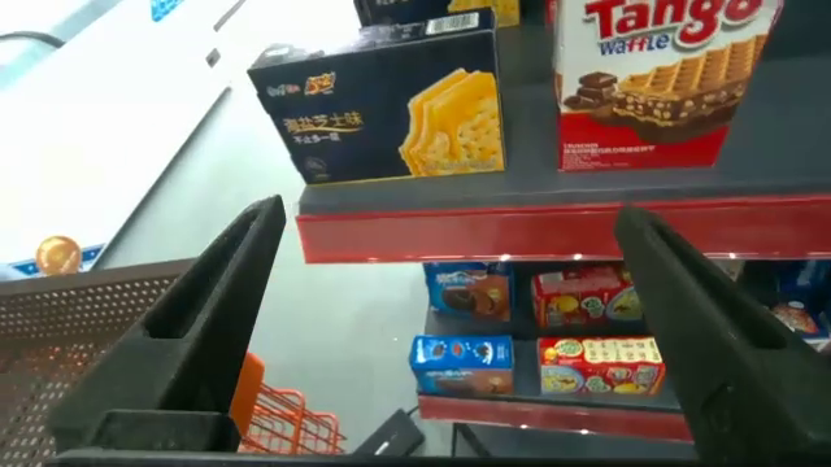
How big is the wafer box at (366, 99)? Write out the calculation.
Physical size ≈ 15.8 cm
Opposite edges: (266, 108), (497, 89)
Apparent size = √((497 - 266)² + (108 - 89)²) = 232 px
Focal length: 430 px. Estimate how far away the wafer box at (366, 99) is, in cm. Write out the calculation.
Depth = focal length · physical size / apparent size = 430 · 15.8 / 232 = 29.3 cm
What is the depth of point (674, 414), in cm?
53.7
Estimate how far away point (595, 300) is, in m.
0.61
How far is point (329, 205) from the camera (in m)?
0.33
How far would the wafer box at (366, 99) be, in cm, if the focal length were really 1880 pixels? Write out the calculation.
Depth = focal length · physical size / apparent size = 1880 · 15.8 / 232 = 128.0 cm
